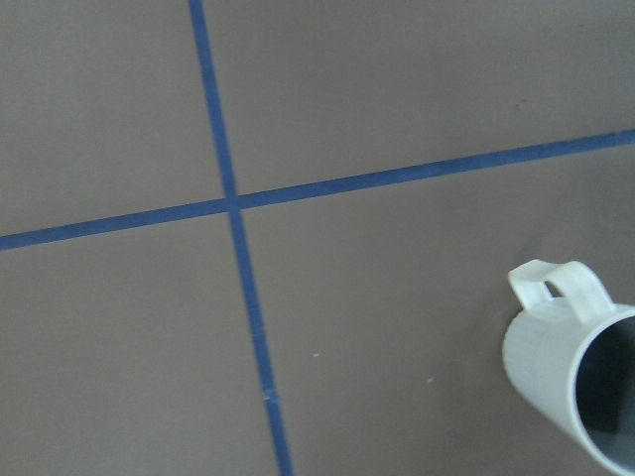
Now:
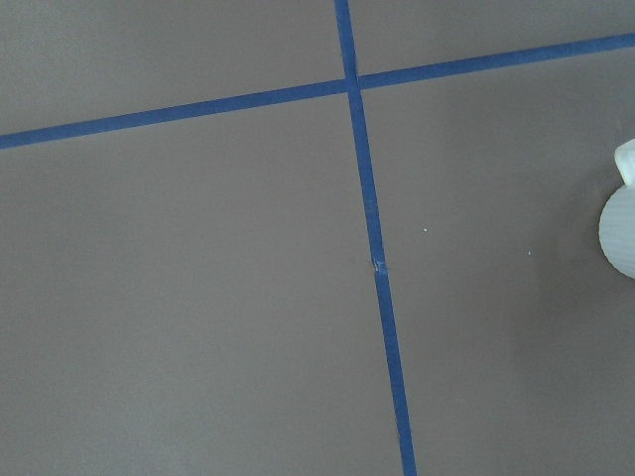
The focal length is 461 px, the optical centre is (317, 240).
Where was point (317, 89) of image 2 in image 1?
[197, 210]
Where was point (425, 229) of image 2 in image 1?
[312, 355]
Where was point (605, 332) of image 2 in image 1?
[517, 471]
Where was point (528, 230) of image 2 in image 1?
[423, 356]
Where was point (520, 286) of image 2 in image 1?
[418, 418]
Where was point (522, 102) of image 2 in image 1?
[410, 220]
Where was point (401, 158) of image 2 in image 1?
[284, 279]
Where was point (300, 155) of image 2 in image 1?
[179, 277]
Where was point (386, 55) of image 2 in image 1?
[267, 174]
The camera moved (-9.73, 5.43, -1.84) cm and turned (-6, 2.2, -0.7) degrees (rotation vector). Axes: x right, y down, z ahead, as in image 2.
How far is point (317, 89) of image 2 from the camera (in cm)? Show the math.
Match in image 1: (197, 210)
Lens distortion: small
With the camera's turn undone = (197, 210) rotated by (6, -2.2, 0.7) degrees = (177, 159)
Shift in x = 177 - 317 = -140 px
Pixels from centre = 177 - 317 = -140 px
Depth = (focal length * move right - pixels from centre * move ahead) / shift = (461 * (-9.73) - (-140) * (-1.84)) / (-140) = (-4485.53 - 257.6) / (-140) = -4743.13 / (-140) = 33.9 cm
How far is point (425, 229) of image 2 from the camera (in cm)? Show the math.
Match in image 1: (312, 355)
Lens distortion: small
With the camera's turn undone = (312, 355) rotated by (6, -2.2, 0.7) degrees = (293, 305)
Shift in x = 293 - 425 = -132 px
Pixels from centre = 293 - 317 = -24 px
Depth = (focal length * move right - pixels from centre * move ahead) / shift = (461 * (-9.73) - (-24) * (-1.84)) / (-132) = (-4485.53 - 44.16) / (-132) = -4529.69 / (-132) = 34.3 cm
